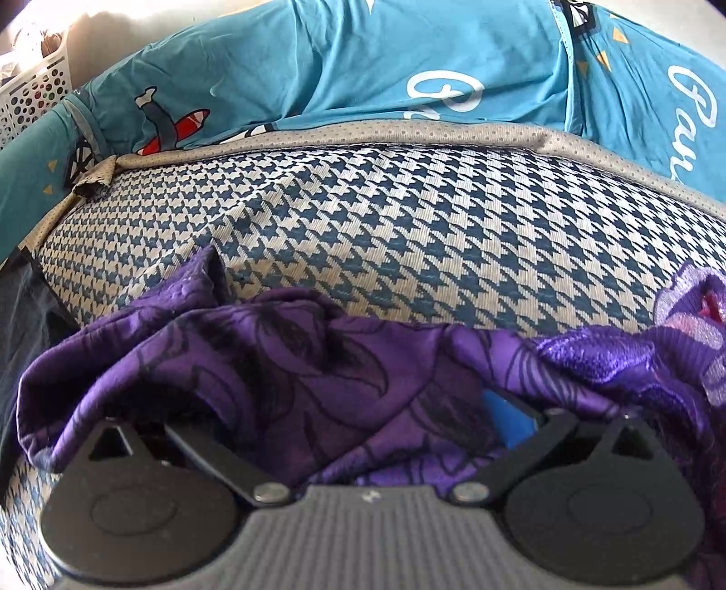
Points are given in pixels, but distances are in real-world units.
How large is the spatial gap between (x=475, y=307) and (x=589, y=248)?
106 mm

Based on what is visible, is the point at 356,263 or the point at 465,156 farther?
the point at 465,156

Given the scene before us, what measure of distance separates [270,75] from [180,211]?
0.186 m

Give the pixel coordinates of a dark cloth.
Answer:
[23, 318]

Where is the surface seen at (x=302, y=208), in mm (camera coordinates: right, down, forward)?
(-53, -81, 252)

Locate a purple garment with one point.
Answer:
(282, 359)

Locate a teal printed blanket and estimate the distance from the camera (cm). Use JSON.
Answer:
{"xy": [363, 55], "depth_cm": 26.9}

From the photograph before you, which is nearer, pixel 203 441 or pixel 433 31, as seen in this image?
pixel 203 441

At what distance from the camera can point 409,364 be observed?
0.479 ft

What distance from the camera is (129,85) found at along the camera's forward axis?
1.028 feet

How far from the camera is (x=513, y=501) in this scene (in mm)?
55

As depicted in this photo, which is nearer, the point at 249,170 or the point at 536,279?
the point at 536,279

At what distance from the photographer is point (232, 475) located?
0.215ft

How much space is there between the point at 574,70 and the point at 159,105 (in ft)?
1.653

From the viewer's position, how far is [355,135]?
29.3 centimetres

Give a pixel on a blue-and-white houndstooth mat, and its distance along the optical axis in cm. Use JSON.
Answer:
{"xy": [409, 218], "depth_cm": 23.2}

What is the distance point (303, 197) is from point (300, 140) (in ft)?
0.307

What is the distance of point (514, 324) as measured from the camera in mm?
179

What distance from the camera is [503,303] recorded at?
18.7cm

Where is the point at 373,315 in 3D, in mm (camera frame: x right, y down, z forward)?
(1, 1, 192)

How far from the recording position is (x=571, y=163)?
0.269 meters
